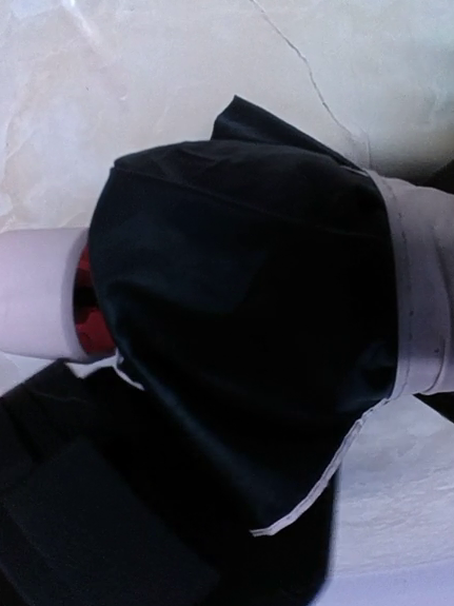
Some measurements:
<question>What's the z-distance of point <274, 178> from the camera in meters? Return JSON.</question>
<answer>{"answer_m": 0.057}</answer>
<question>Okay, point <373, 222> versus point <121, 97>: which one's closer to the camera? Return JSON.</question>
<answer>{"answer": "point <373, 222>"}</answer>
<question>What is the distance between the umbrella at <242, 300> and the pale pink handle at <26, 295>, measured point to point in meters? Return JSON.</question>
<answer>{"answer_m": 0.039}</answer>
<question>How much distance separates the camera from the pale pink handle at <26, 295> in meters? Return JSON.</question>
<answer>{"answer_m": 0.061}</answer>
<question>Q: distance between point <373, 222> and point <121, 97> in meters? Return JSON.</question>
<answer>{"answer_m": 0.070}</answer>
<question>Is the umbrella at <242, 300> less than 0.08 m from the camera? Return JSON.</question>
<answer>{"answer": true}</answer>
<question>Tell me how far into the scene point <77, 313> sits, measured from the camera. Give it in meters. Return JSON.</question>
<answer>{"answer_m": 0.063}</answer>
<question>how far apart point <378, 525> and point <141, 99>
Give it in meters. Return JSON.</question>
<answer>{"answer_m": 0.317}</answer>
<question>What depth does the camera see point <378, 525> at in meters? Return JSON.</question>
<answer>{"answer_m": 0.246}</answer>
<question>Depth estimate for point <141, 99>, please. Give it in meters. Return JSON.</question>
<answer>{"answer_m": 0.084}</answer>
